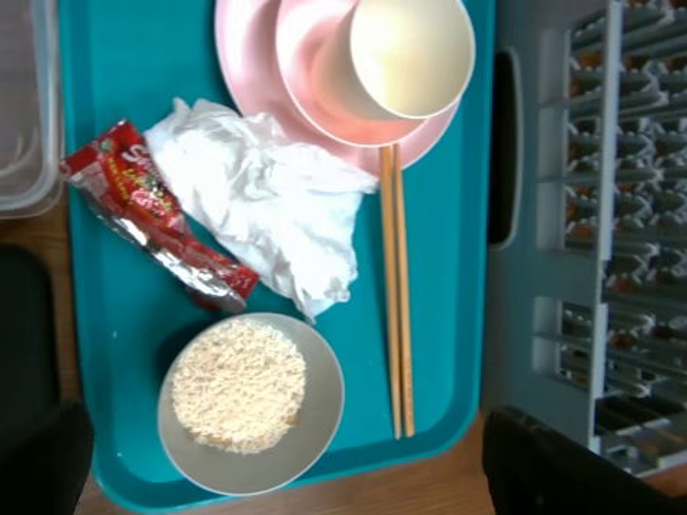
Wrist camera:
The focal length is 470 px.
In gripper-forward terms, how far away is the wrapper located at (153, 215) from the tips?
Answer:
Roughly 19.8 cm.
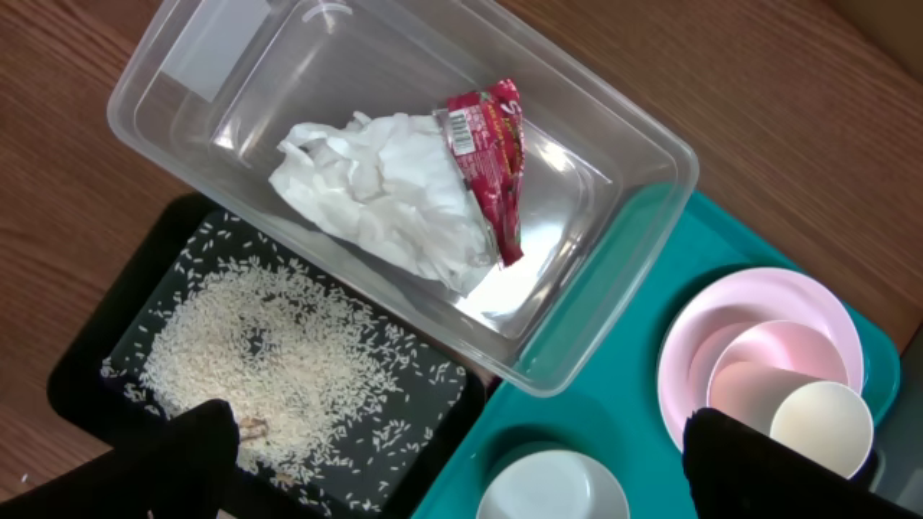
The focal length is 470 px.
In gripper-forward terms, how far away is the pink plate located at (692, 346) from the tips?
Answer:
Roughly 25.6 cm.
